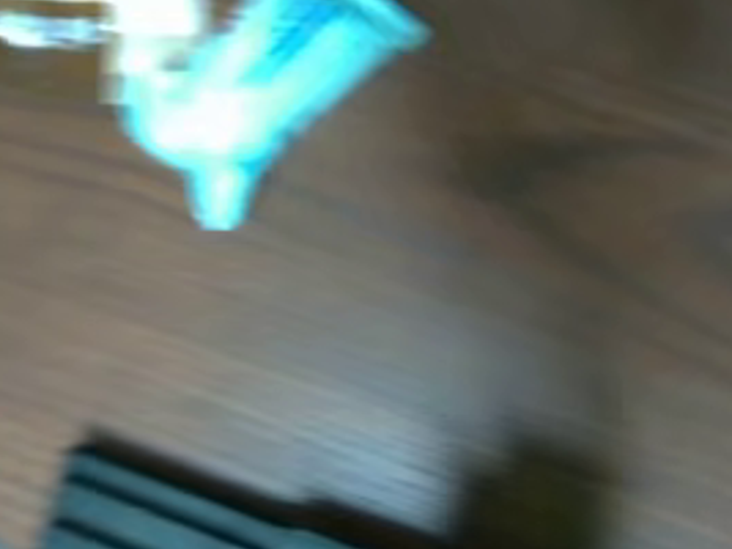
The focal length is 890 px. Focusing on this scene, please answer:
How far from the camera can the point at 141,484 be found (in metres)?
0.391

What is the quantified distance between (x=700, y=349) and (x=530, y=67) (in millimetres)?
141

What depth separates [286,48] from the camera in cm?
37.6

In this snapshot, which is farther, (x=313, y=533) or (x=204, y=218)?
(x=204, y=218)

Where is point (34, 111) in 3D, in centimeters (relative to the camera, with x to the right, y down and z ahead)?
(-16.9, -8.3, 43.4)

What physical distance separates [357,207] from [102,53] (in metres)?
0.148

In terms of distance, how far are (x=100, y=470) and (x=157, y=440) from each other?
30 millimetres

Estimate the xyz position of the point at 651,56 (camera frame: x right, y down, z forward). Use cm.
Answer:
(12.5, -9.7, 40.0)

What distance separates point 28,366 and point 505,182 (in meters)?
0.241

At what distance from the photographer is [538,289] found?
0.397 metres

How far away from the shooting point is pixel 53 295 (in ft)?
1.390

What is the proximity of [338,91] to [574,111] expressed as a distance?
10.5cm

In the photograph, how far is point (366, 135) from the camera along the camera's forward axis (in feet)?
1.352

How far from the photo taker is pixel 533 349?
39.5 centimetres

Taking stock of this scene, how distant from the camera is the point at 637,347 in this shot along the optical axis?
0.390 meters

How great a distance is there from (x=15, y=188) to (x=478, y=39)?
23.8 centimetres

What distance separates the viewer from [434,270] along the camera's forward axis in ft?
1.323

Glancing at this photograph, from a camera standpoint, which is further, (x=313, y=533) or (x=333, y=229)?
(x=333, y=229)

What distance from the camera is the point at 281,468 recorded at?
0.404 m

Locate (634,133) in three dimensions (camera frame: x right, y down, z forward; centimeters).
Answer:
(11.6, -6.2, 39.8)
